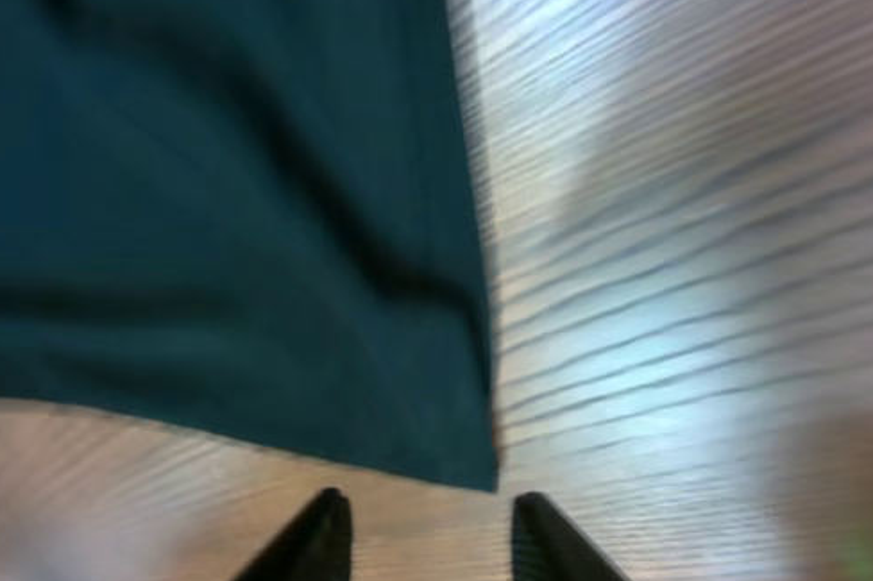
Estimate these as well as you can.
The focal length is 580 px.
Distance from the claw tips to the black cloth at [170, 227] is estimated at 18.3 centimetres.
